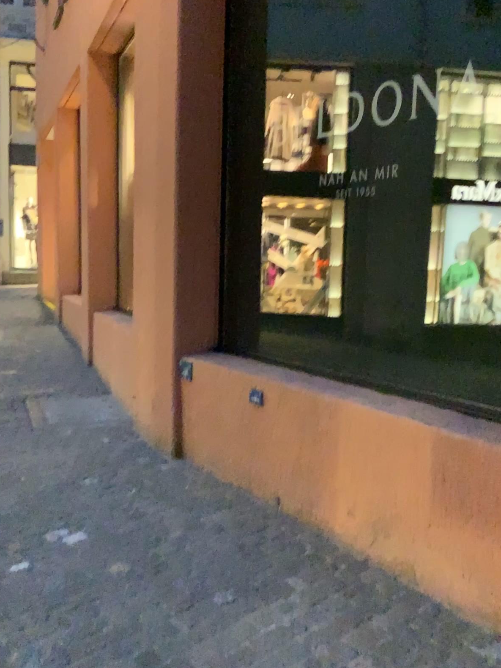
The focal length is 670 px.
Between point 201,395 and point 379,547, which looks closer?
point 379,547

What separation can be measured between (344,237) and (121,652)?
2.06m

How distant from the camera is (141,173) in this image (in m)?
4.44

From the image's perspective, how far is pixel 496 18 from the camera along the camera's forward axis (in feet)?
8.29

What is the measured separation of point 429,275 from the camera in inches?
112

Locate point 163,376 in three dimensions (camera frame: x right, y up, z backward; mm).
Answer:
(-549, -270, -4264)

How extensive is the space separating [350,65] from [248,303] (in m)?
1.46

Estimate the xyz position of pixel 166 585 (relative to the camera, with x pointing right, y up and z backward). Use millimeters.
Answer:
(-326, -980, -2620)

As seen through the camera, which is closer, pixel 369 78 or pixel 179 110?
pixel 369 78

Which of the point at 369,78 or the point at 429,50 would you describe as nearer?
the point at 429,50

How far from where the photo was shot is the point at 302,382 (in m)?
3.20

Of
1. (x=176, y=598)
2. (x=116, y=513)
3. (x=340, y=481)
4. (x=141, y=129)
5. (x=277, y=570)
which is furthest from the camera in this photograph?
(x=141, y=129)

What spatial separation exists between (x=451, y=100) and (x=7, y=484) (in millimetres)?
3035

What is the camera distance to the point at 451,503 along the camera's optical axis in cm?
242

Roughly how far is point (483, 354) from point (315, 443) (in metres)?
0.87

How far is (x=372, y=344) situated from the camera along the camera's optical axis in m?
3.16

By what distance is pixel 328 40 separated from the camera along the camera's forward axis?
3.34 meters

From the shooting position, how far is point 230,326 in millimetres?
4195

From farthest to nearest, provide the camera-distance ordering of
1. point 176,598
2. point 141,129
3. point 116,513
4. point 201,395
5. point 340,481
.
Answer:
point 141,129, point 201,395, point 116,513, point 340,481, point 176,598

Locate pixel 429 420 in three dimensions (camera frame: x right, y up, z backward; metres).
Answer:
(0.69, -0.33, -2.56)

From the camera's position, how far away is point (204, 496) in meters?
3.56

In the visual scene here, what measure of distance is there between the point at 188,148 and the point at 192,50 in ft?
1.84

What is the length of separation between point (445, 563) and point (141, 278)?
111 inches
